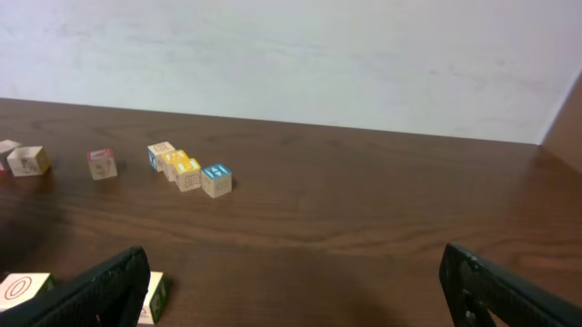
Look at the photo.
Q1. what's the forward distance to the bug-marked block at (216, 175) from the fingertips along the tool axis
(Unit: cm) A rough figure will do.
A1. 26 centimeters

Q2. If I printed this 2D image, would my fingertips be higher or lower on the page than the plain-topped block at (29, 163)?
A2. Lower

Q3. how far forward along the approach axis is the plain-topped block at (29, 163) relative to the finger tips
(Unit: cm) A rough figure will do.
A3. 27 centimeters

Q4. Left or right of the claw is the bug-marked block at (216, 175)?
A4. Left

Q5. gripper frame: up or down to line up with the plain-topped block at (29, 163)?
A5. Down

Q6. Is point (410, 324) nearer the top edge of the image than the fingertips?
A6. No

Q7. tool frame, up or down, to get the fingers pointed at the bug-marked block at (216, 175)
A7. Down

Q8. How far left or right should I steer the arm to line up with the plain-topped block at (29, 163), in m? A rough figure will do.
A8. Left 0.34 meters

